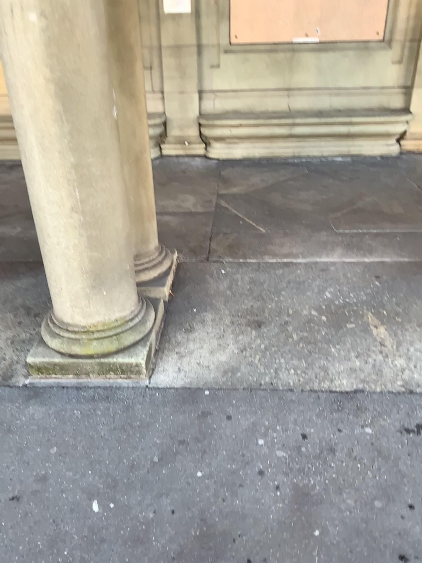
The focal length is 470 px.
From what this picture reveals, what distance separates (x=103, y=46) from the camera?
5.90 feet

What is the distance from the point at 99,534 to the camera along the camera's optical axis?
1.59m

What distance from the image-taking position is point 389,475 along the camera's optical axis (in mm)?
1741

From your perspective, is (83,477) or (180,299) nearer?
(83,477)

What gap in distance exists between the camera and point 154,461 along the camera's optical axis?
183 centimetres

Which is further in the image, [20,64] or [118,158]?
[118,158]

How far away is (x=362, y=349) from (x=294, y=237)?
140cm

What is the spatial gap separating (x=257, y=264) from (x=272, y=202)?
52.4 inches

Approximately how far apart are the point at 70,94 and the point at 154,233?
1.21 metres

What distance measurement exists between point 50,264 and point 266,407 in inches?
45.4

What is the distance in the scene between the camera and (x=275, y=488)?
5.60 ft

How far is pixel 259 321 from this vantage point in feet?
8.63

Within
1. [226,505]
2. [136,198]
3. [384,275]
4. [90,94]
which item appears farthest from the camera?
[384,275]

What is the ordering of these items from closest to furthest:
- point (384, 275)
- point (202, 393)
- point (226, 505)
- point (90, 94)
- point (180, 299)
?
point (226, 505) → point (90, 94) → point (202, 393) → point (180, 299) → point (384, 275)

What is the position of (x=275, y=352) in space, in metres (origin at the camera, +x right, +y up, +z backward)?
(0.33, -0.39, -2.39)

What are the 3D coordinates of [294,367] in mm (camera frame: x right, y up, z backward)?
(414, -450, -2279)

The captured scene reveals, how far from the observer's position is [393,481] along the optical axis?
1.72 meters

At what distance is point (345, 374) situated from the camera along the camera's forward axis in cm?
223

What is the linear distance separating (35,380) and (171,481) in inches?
36.1

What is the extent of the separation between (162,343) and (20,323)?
869mm

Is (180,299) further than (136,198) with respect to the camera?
Yes

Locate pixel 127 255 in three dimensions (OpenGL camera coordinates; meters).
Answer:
(-0.39, 0.10, -2.19)

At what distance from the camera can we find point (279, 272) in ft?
10.2
